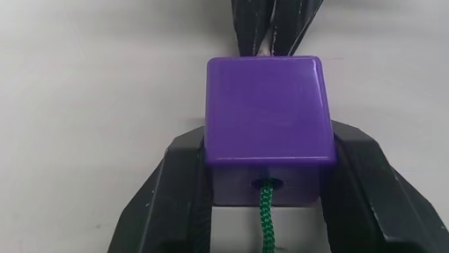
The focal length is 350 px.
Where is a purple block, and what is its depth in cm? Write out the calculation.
Pixel: (268, 112)
Endpoints: (205, 132), (331, 130)
Apparent size = √((331 − 205)² + (132 − 130)²) = 126 px
Actual size ≈ 2.8 cm
Distance = focal length × actual size / apparent size = 350 × 2.8 / 126 = 7.8 cm
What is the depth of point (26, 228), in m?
0.093
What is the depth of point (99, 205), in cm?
9.6
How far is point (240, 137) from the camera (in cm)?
7.7
